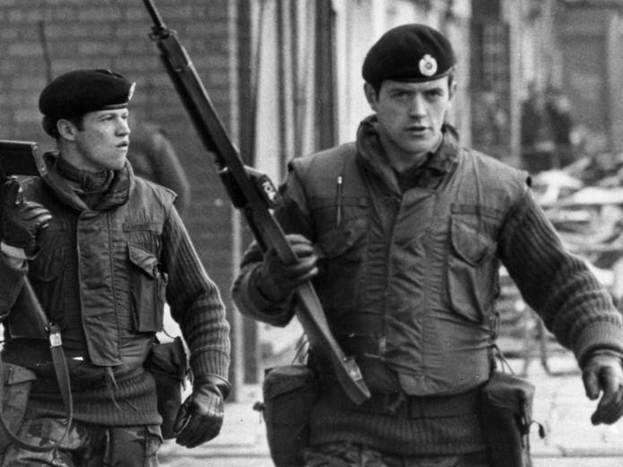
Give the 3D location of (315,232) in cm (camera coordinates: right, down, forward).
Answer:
(1, 0, 835)

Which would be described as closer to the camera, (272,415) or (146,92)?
(272,415)

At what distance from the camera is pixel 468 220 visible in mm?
8220

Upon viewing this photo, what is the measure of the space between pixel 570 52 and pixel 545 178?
6.12ft

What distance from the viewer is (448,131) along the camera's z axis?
8491mm

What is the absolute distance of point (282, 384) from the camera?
827 centimetres

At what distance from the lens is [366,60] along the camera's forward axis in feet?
27.6

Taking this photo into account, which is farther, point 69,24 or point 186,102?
point 69,24

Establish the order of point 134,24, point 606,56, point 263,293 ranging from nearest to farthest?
point 263,293
point 134,24
point 606,56

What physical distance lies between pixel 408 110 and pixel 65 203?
1.14 m

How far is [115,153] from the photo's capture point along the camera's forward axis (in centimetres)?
897

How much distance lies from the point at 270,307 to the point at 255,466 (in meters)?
8.64

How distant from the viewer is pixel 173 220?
9.22 metres

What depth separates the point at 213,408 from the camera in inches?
342

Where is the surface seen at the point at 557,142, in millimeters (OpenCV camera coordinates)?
(1992, -734, 27202)

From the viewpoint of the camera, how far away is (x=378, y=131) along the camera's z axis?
8.37 m

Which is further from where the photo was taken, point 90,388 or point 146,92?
point 146,92

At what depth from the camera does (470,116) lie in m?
26.0

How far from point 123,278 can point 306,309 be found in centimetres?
105

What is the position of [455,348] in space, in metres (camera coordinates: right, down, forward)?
(0.35, 0.28, 8.14)

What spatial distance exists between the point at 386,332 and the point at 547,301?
18.9 inches

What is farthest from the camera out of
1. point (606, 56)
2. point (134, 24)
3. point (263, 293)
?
point (606, 56)

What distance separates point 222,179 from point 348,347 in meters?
0.64
